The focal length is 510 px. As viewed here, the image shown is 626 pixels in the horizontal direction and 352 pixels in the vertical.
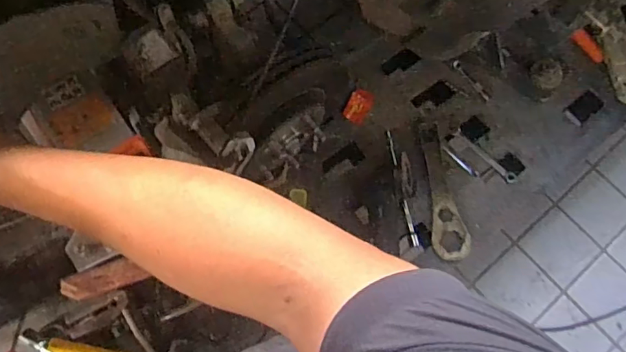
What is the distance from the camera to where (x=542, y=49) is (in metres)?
1.196

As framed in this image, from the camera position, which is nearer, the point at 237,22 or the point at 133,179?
the point at 133,179

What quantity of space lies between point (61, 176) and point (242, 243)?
13.5 cm

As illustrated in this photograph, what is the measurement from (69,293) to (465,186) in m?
0.918

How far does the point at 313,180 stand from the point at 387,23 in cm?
40.7

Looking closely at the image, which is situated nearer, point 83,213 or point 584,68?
point 83,213

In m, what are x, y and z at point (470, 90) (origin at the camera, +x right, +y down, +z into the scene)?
(0.400, -0.216, 1.295)

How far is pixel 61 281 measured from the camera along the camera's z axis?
0.982 meters

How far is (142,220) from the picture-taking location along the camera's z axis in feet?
1.103

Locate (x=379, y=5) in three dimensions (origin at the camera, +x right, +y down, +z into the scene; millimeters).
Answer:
(109, -281, 841)

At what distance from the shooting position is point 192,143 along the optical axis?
2.292ft

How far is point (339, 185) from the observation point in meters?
1.145

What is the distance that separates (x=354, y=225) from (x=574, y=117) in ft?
2.484

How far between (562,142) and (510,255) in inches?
18.54

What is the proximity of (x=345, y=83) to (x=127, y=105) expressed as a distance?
1.624 feet

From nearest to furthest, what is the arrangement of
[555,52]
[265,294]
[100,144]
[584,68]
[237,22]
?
[265,294] < [237,22] < [100,144] < [555,52] < [584,68]

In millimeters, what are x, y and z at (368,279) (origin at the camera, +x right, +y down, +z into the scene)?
(34, 63, 311)

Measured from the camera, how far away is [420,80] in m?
1.281

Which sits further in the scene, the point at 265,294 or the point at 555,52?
the point at 555,52

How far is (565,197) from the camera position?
185.6 cm

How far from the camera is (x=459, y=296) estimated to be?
0.994ft

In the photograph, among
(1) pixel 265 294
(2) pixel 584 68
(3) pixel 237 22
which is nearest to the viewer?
(1) pixel 265 294

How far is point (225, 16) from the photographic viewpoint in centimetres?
68.7
